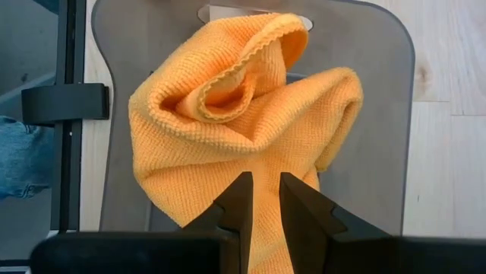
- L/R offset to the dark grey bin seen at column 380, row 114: 95 mm right.
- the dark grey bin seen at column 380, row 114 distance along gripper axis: 89 mm.
